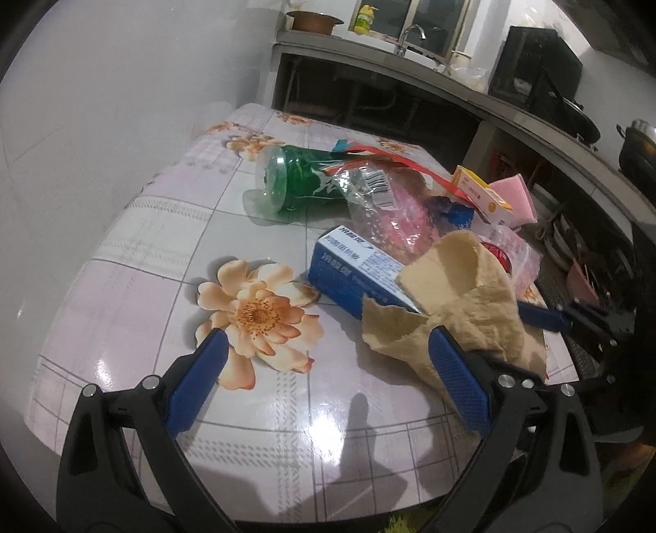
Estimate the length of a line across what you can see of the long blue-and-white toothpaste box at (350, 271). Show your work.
Actual size ≈ 7.3 cm
Edges: (315, 247), (401, 306)
Size in pixels = √((401 - 315)² + (306 - 247)²) = 104 px
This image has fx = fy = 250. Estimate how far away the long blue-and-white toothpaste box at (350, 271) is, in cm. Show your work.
Distance = focal length · actual size / size in pixels = 250 · 7.3 / 104 = 17.5 cm
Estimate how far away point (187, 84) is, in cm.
27.4
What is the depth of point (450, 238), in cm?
16.7
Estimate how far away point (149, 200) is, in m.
0.217
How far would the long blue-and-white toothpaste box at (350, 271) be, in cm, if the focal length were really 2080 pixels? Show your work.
Distance = focal length · actual size / size in pixels = 2080 · 7.3 / 104 = 146.0 cm
